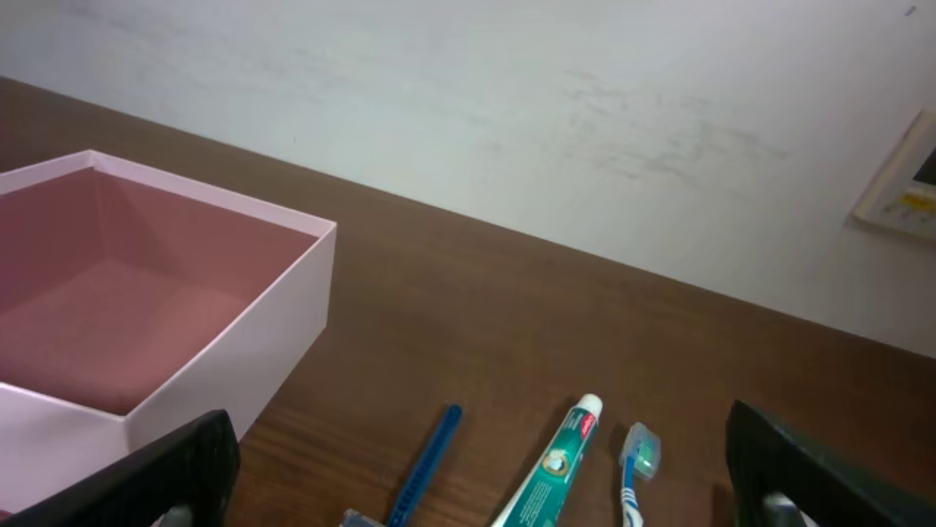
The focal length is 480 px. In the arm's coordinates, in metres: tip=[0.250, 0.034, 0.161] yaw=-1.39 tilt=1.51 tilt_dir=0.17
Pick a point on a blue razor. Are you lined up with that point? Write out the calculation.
Blue razor: at (424, 467)
Spot straight below the gripper: below the image
Error right in the image ~ 0.015 m
Error up in the image ~ 0.121 m
Image right, in the arm's axes = (cos(yaw), sin(yaw)) = (cos(-1.39), sin(-1.39)) = (0.180, -0.984)
Image up, in the arm's axes = (-sin(yaw), cos(yaw)) = (0.984, 0.180)
Move = error right * image right + error up * image up = 0.015 * (0.180, -0.984) + 0.121 * (0.984, 0.180) = (0.122, 0.007) m
New position = tip + move = (0.250, 0.034) + (0.122, 0.007) = (0.372, 0.041) m
Distance to move = sqrt(0.122**2 + 0.007**2) = 0.122 m
Lined up (within 0.02 m)? 0.122 >= 0.02, so no
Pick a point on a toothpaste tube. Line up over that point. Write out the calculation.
Toothpaste tube: at (556, 467)
Spot straight below the gripper: below the image
Error right in the image ~ 0.094 m
Error up in the image ~ 0.129 m
Image right, in the arm's axes = (cos(yaw), sin(yaw)) = (cos(-1.39), sin(-1.39)) = (0.180, -0.984)
Image up, in the arm's axes = (-sin(yaw), cos(yaw)) = (0.984, 0.180)
Move = error right * image right + error up * image up = 0.094 * (0.180, -0.984) + 0.129 * (0.984, 0.180) = (0.144, -0.069) m
New position = tip + move = (0.250, 0.034) + (0.144, -0.069) = (0.394, -0.035) m
Distance to move = sqrt(0.144**2 + (-0.069)**2) = 0.160 m
Lined up to begin with (within 0.02 m)? 0.160 >= 0.02, so no
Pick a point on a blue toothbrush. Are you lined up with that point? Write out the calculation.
Blue toothbrush: at (638, 467)
Spot straight below the gripper: below the image
Error right in the image ~ 0.158 m
Error up in the image ~ 0.148 m
Image right, in the arm's axes = (cos(yaw), sin(yaw)) = (cos(-1.39), sin(-1.39)) = (0.180, -0.984)
Image up, in the arm's axes = (-sin(yaw), cos(yaw)) = (0.984, 0.180)
Move = error right * image right + error up * image up = 0.158 * (0.180, -0.984) + 0.148 * (0.984, 0.180) = (0.174, -0.129) m
New position = tip + move = (0.250, 0.034) + (0.174, -0.129) = (0.424, -0.095) m
Distance to move = sqrt(0.174**2 + (-0.129)**2) = 0.217 m
Lined up (within 0.02 m)? 0.217 >= 0.02, so no
